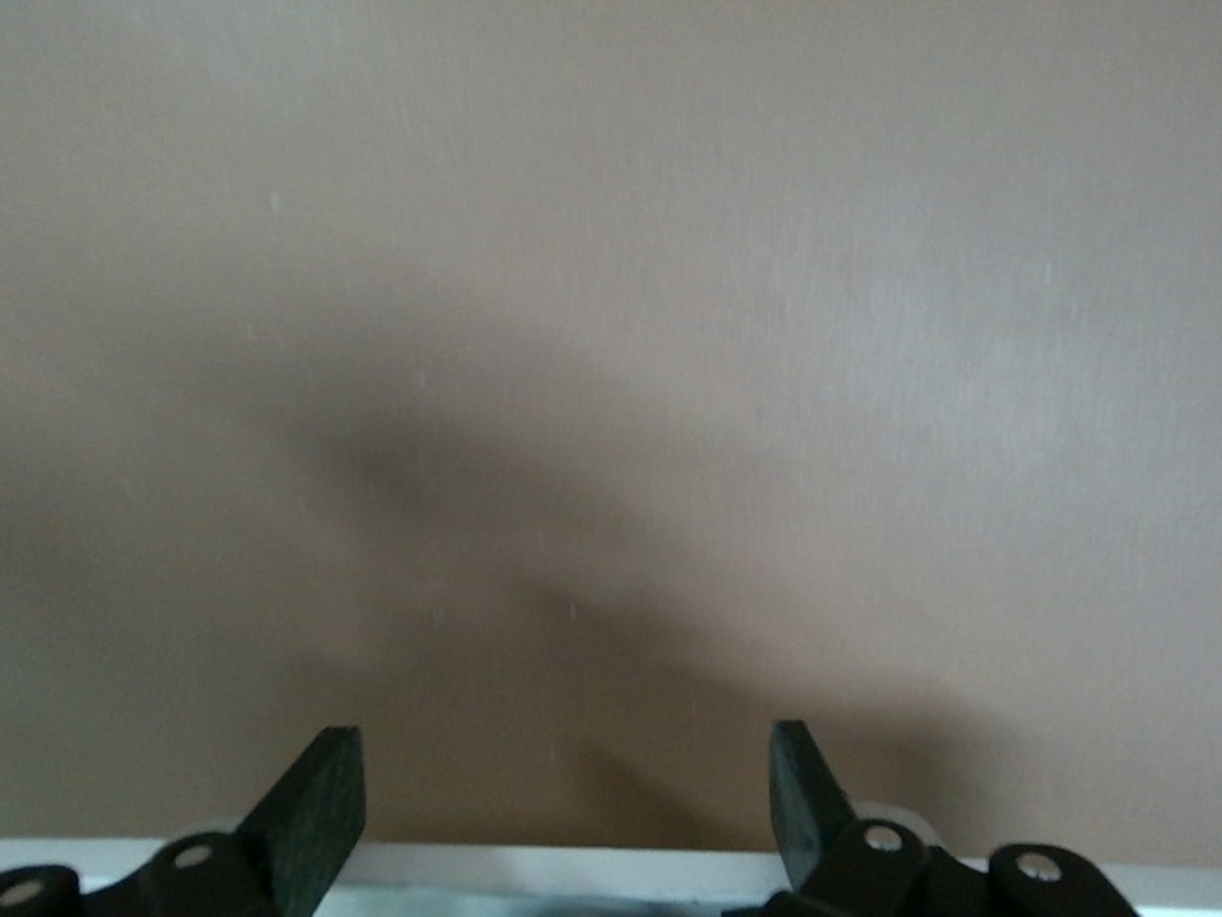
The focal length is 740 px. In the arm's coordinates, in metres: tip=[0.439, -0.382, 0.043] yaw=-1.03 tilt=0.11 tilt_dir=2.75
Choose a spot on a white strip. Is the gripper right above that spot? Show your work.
White strip: at (573, 872)
Spot straight below the gripper: (596, 657)
Gap right in the image: about 0.004 m
Gap up in the image: about -0.012 m
Image right, in the arm's axes = (cos(yaw), sin(yaw)) = (cos(-1.03), sin(-1.03)) = (0.515, -0.857)
Image up, in the arm's axes = (-sin(yaw), cos(yaw)) = (0.857, 0.515)
Move = gap right * image right + gap up * image up = 0.004 * (0.515, -0.857) + (-0.012) * (0.857, 0.515) = (-0.008, -0.010) m
Goal = tip + move = (0.439, -0.382) + (-0.008, -0.010) = (0.431, -0.392) m
Length of the move = sqrt((-0.008)^2 + (-0.010)^2) = 0.013 m
Lined up (within 0.02 m)? 0.013 < 0.02, so yes
